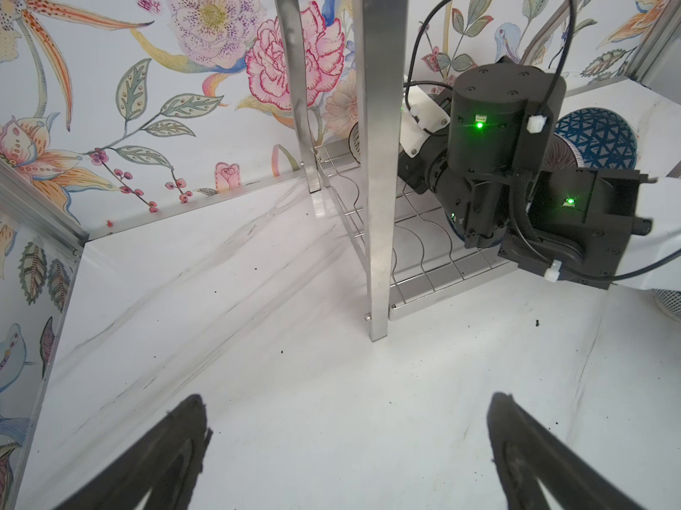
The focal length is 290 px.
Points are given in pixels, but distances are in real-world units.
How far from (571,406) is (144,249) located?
59.5cm

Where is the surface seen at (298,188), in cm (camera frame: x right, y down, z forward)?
(-7.4, -11.0, 50.4)

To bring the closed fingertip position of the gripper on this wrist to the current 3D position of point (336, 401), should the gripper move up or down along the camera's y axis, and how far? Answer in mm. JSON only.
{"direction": "down", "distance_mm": 101}

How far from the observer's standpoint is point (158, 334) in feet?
1.25

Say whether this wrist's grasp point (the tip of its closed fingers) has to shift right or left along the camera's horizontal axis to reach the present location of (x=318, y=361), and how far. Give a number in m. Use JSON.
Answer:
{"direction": "left", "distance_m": 0.027}

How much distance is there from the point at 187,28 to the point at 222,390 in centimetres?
42.7

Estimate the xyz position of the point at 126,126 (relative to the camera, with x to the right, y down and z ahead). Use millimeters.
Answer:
(-316, -178, 427)

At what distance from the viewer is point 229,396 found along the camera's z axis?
0.33m

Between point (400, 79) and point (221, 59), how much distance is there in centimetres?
39.0

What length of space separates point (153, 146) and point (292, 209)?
23.5 centimetres

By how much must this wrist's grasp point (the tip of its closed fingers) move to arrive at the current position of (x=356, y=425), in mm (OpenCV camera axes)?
(15, 117, 207)

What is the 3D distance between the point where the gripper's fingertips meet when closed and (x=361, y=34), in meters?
0.13

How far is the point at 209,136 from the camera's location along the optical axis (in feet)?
1.55

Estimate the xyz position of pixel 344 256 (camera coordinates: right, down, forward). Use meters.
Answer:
(0.007, 0.001, 0.418)

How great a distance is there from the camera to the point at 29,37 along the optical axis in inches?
13.09

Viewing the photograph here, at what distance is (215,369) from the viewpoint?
0.35m

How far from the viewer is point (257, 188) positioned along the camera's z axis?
535 mm

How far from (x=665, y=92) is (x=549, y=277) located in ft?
2.48

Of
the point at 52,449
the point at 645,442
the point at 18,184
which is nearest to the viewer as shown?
the point at 645,442

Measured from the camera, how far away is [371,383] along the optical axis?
322 mm

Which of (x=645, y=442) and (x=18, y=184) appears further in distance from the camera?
(x=18, y=184)

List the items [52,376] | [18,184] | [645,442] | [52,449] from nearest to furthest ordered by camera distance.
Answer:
[645,442], [52,449], [52,376], [18,184]

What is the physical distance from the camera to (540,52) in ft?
1.81

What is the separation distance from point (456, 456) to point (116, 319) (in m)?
0.44

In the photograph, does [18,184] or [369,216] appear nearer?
[369,216]

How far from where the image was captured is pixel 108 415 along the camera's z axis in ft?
1.09

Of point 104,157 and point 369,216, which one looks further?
point 104,157
